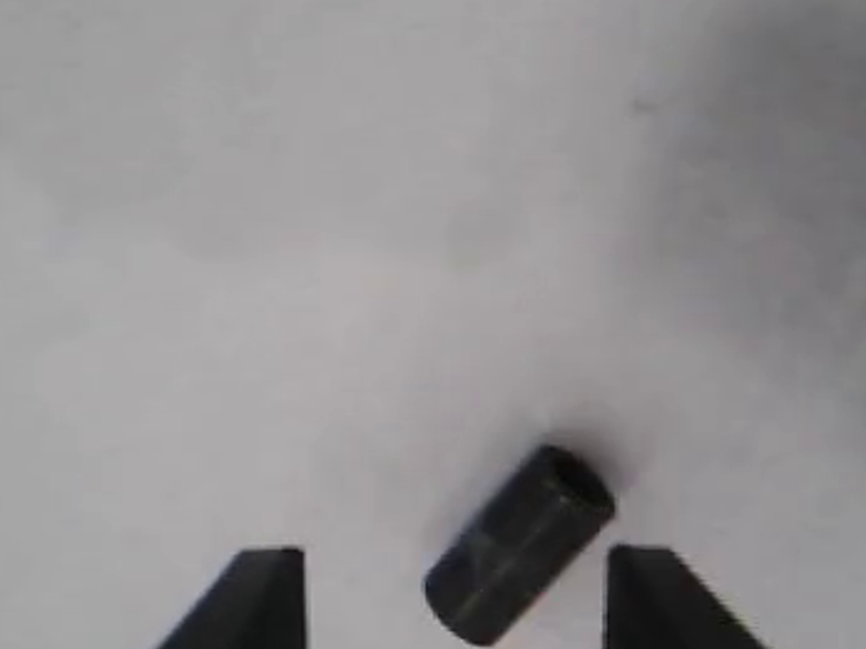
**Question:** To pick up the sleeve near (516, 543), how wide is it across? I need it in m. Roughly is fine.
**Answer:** Something like 0.02 m.

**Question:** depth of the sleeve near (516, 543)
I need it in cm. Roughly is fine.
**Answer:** 21 cm or so.

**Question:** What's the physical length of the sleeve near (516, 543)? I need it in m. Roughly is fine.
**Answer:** Best guess, 0.04 m.

